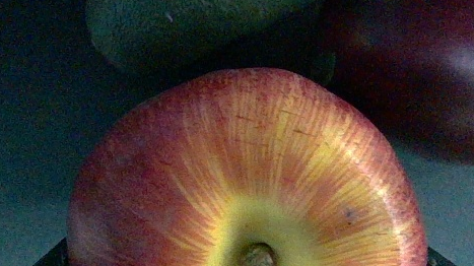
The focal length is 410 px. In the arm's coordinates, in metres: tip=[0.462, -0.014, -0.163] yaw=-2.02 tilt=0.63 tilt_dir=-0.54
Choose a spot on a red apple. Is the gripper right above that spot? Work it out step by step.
Red apple: pixel (249, 241)
Spot straight below the gripper: (239, 244)
Error right in the picture ~ -0.003 m
Error up in the picture ~ 0.004 m
Picture right, in the arm's axes = (cos(yaw), sin(yaw)) = (cos(-2.02), sin(-2.02)) = (-0.434, -0.901)
Picture up, in the arm's axes = (-sin(yaw), cos(yaw)) = (0.901, -0.434)
Move = error right * picture right + error up * picture up = -0.003 * (-0.434, -0.901) + 0.004 * (0.901, -0.434) = (0.005, 0.001) m
Goal = tip + move = (0.462, -0.014) + (0.005, 0.001) = (0.467, -0.013) m
Length of the move = sqrt(0.005**2 + 0.001**2) = 0.005 m
Lined up (within 0.02 m)? 0.005 < 0.02, so yes
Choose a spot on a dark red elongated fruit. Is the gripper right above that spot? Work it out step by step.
Dark red elongated fruit: pixel (436, 38)
Spot straight below the gripper: (239, 244)
Error right in the picture ~ 0.041 m
Error up in the picture ~ 0.048 m
Picture right, in the arm's axes = (cos(yaw), sin(yaw)) = (cos(-2.02), sin(-2.02)) = (-0.434, -0.901)
Picture up, in the arm's axes = (-sin(yaw), cos(yaw)) = (0.901, -0.434)
Move = error right * picture right + error up * picture up = 0.041 * (-0.434, -0.901) + 0.048 * (0.901, -0.434) = (0.025, -0.058) m
Goal = tip + move = (0.462, -0.014) + (0.025, -0.058) = (0.487, -0.072) m
Length of the move = sqrt(0.025**2 + (-0.058)**2) = 0.063 m
Lined up (within 0.02 m)? 0.063 >= 0.02, so no
